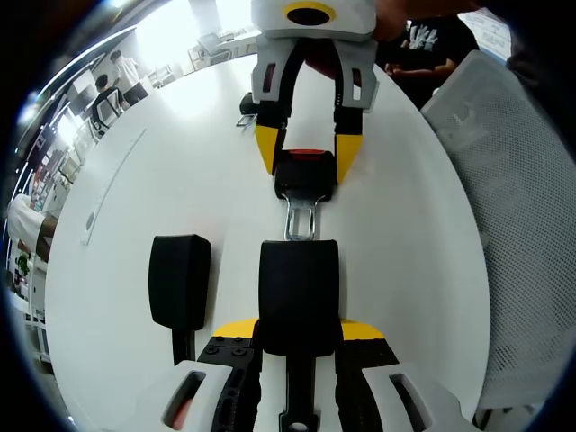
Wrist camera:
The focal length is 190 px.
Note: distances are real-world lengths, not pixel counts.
Prompt: How far is it from the spot at pixel column 367, row 321 over to the spot at pixel column 248, row 129? Reply in plain English.
Response: roughly 233 millimeters

Prompt: depth from camera for the spot at pixel column 292, row 246
Reply in plain English.
Response: Estimated at 106 millimeters.

Prompt: How far back from the spot at pixel column 156, row 279 is the spot at pixel column 265, row 155 along the optical axis? Reply in plain English.
Response: 49 millimeters more distance.

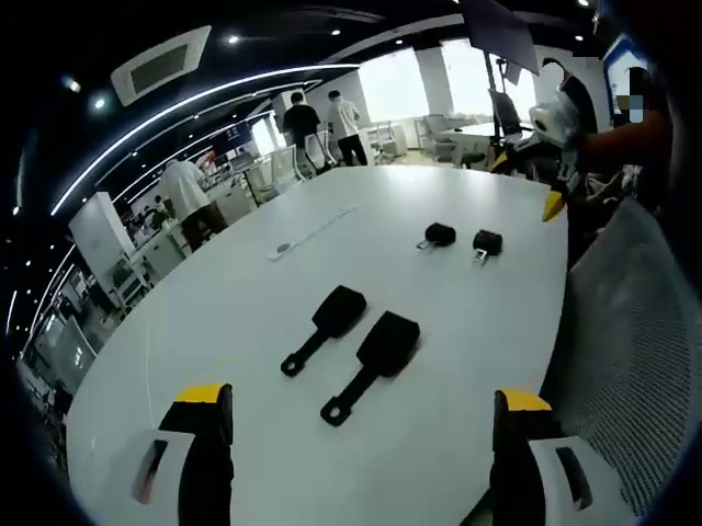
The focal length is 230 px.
Prompt: How far is it from the spot at pixel column 284, row 446 over to the spot at pixel column 298, row 410? Reply in plain English.
Response: roughly 53 millimeters

Prompt: depth from camera for the spot at pixel column 197, row 113
Reply in plain English.
Response: Estimated at 3528 millimeters.

Prompt: How far back from the spot at pixel column 530, row 412 is the spot at pixel column 284, row 446 along the optical axis? Reply in plain English.
Response: 149 millimeters more distance.

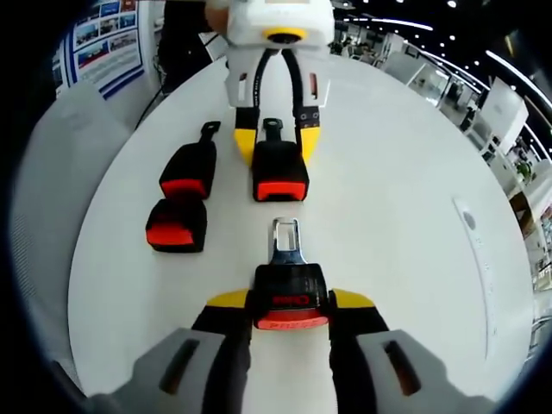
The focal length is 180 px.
Prompt: How far is it from the spot at pixel column 305, row 95 over to the spot at pixel column 285, row 100? Reply in plain English.
Response: roughly 205 millimeters

Prompt: depth from camera for the spot at pixel column 344, row 60
Reply in plain English.
Response: Estimated at 874 millimeters.

Prompt: How far back from the spot at pixel column 305, row 95 is the spot at pixel column 285, row 100 along the optical axis? Reply in plain English.
Response: 171 millimeters more distance.

